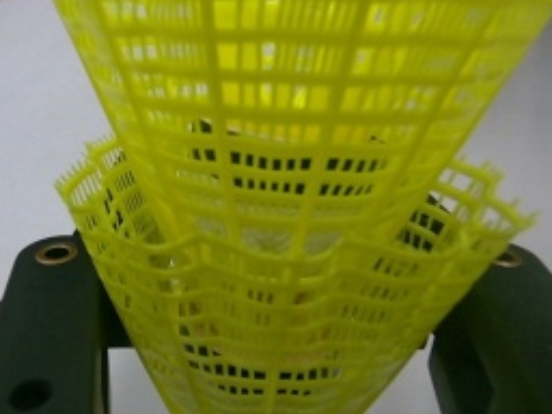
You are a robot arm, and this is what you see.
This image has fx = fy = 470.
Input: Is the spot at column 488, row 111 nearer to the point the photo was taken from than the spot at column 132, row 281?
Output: Nope.
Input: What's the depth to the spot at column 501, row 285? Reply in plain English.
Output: 3.0 inches, roughly.
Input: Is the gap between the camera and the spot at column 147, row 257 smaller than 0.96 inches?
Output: Nope.
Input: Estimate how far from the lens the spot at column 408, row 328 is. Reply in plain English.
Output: The depth is 2.7 inches.
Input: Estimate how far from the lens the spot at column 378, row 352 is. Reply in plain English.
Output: Somewhere near 2.8 inches.
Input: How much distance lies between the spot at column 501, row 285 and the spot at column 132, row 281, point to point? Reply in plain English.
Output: They're about 2.2 inches apart.
